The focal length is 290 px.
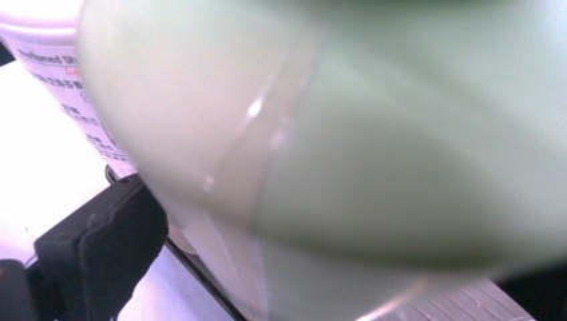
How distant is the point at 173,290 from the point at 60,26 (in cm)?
17.3

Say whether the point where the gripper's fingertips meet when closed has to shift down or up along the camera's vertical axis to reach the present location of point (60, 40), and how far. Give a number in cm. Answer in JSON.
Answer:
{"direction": "up", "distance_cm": 3.0}

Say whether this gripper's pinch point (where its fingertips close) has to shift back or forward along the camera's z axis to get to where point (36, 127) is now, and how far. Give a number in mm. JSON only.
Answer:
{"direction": "forward", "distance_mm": 146}

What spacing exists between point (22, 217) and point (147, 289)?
0.115 metres

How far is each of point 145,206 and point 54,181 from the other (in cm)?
21.6

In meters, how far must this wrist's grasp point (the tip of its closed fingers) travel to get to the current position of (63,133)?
0.250

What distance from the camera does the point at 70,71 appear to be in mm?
60

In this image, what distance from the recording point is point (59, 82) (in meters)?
0.063

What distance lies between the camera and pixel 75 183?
0.228 meters

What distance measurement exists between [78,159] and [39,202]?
4.2 centimetres

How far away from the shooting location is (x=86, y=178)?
23.1cm

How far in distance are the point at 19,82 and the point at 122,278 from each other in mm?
338

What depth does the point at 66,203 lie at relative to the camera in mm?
219

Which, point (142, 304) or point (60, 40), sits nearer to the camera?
point (60, 40)

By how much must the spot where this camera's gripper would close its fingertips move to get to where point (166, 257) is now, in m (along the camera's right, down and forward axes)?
(-0.089, 0.060, 0.087)

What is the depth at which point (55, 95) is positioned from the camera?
75mm

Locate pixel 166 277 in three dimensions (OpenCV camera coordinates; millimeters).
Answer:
(-77, 78, 192)

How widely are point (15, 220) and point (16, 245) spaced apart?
0.026 m

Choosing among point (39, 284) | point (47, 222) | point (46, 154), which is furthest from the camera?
point (46, 154)

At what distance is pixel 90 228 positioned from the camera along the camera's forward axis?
56mm

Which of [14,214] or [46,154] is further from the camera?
[46,154]

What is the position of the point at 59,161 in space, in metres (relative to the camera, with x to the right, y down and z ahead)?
(-0.185, 0.001, 0.239)

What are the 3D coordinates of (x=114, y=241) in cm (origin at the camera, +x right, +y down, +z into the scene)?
(-3.6, 1.7, 6.1)

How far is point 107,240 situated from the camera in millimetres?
59

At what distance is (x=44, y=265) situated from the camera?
2.08 inches

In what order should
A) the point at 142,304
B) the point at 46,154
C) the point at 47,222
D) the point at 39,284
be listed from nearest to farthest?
the point at 39,284 < the point at 142,304 < the point at 47,222 < the point at 46,154

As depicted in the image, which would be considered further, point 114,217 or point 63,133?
point 63,133
